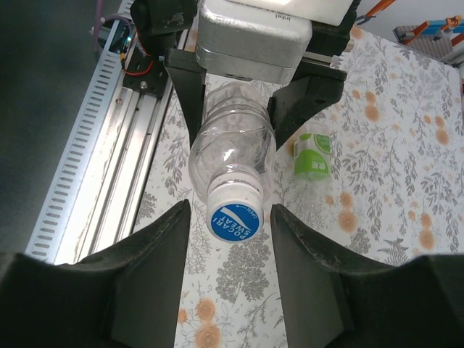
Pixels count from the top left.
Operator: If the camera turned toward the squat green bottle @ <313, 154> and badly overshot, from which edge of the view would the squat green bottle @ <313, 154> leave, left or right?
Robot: left
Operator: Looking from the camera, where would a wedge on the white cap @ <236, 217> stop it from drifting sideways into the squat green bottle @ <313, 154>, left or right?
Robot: right
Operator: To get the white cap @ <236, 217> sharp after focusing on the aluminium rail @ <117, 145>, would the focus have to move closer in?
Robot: yes
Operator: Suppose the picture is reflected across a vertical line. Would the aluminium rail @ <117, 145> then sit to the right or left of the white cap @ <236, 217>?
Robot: right
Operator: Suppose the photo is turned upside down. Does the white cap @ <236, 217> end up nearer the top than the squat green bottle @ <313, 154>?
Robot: yes
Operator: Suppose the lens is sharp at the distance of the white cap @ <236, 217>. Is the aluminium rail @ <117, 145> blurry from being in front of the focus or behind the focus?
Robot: behind the focus
